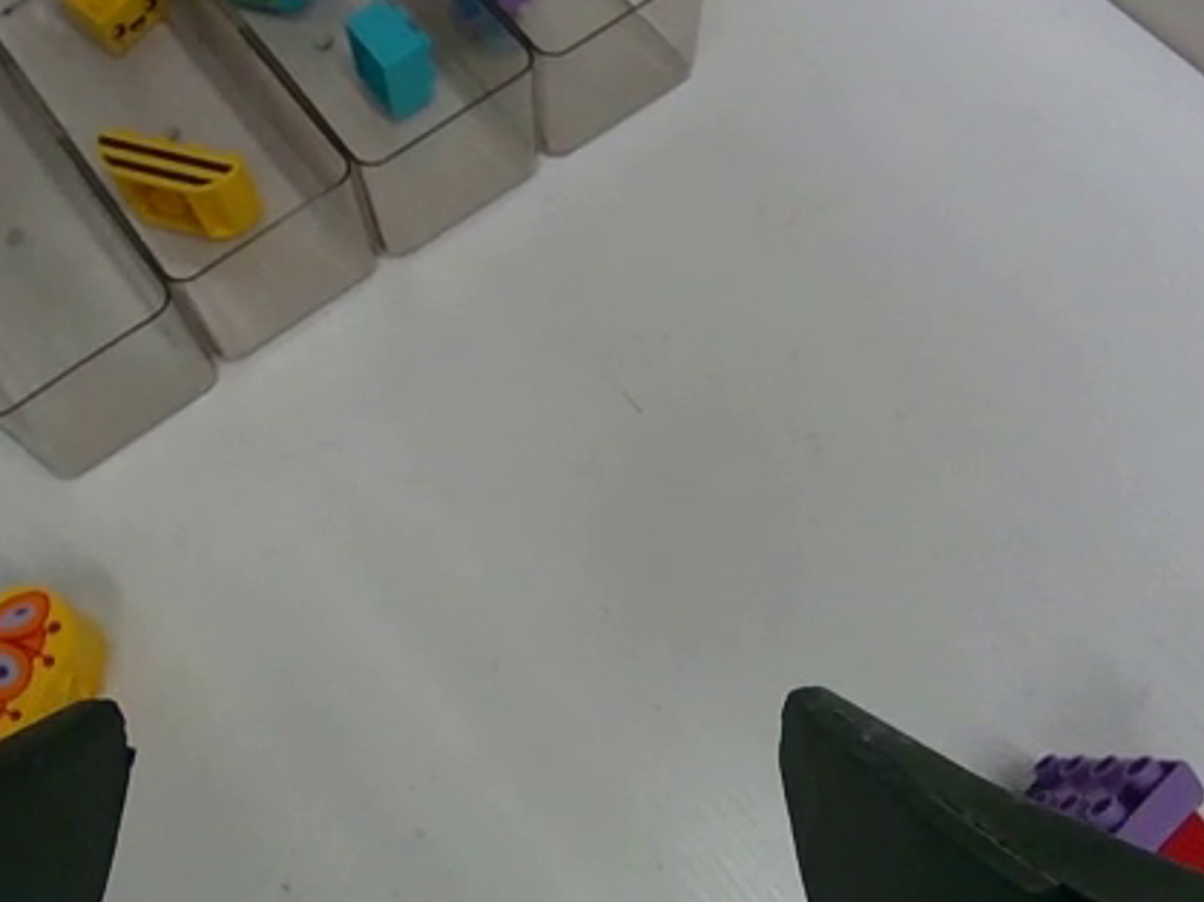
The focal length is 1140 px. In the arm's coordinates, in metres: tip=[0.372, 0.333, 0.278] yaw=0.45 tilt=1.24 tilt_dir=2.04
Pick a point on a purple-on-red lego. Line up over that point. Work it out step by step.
Purple-on-red lego: at (1119, 800)
Where the gripper would land: (520, 892)
Error right in the image ≈ 0.168 m
Error up in the image ≈ 0.014 m
Image right, in the arm's axes = (cos(yaw), sin(yaw)) = (cos(0.45), sin(0.45)) = (0.900, 0.435)
Image up, in the arm's axes = (-sin(yaw), cos(yaw)) = (-0.435, 0.900)
Move = error right × image right + error up × image up = 0.168 × (0.900, 0.435) + 0.014 × (-0.435, 0.900) = (0.145, 0.086) m
Target = tip + move = (0.372, 0.333) + (0.145, 0.086) = (0.517, 0.419) m
Length of the move = √(0.145² + 0.086²) = 0.169 m
Already lined up (within 0.02 m)? 0.169 ≥ 0.02, so no
